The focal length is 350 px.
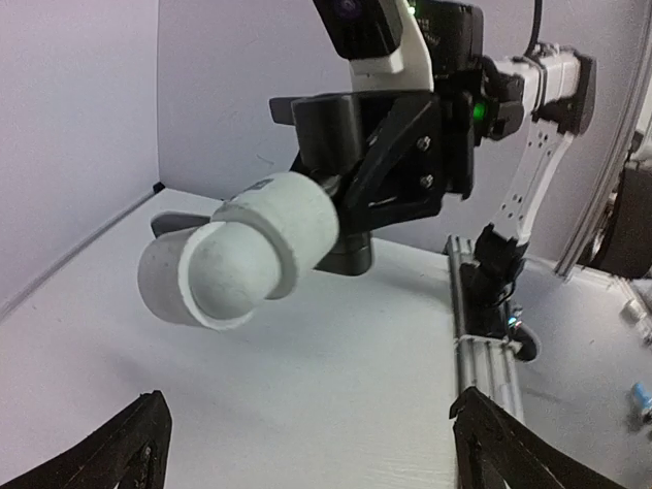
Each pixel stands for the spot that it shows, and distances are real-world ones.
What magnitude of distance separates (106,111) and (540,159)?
0.800 m

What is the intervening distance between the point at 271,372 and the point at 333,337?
0.112m

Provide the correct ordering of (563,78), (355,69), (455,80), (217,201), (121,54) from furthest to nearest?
(217,201)
(121,54)
(563,78)
(455,80)
(355,69)

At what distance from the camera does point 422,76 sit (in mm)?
177

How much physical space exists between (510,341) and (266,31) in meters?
0.737

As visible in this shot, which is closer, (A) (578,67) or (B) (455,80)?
(B) (455,80)

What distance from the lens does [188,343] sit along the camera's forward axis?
458 mm

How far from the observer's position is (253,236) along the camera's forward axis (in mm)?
103

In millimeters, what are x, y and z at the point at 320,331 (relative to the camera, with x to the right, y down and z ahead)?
(-8, 131, 519)

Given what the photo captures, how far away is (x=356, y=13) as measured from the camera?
144 mm

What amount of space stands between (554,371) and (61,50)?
1007mm

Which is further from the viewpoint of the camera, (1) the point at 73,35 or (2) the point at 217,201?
(2) the point at 217,201

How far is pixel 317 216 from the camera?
118 mm

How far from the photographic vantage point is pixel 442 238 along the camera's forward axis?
0.765 metres

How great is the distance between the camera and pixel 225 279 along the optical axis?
0.313 ft

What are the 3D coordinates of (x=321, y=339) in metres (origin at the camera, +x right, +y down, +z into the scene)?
(-0.006, 0.141, 0.505)

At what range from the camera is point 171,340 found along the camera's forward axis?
45.6 cm

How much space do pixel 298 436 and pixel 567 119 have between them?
54.7 centimetres

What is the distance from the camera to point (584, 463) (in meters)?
0.334

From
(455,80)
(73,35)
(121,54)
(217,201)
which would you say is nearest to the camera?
(455,80)

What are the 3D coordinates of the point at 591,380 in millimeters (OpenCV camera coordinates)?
(463, 237, 460)

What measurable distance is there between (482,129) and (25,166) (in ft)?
2.170
